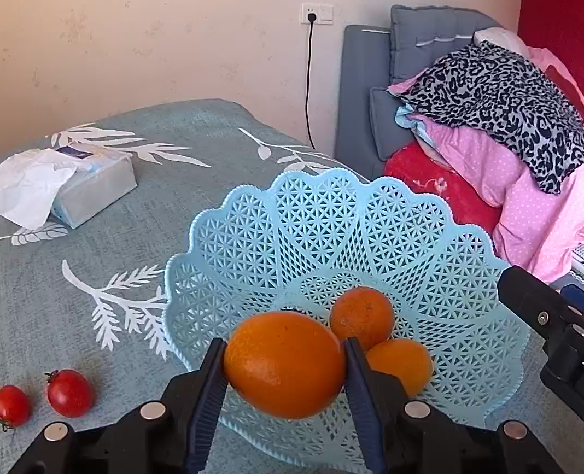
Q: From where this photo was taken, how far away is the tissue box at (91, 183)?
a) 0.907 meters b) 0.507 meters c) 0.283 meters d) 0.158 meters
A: c
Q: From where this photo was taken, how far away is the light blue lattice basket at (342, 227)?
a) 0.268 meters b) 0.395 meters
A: a
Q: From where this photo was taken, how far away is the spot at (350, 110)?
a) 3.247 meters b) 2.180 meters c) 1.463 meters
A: c
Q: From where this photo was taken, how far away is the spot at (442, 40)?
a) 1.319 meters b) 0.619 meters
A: a
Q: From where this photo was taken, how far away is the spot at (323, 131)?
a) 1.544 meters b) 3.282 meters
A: a
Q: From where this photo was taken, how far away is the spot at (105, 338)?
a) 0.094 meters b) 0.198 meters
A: b
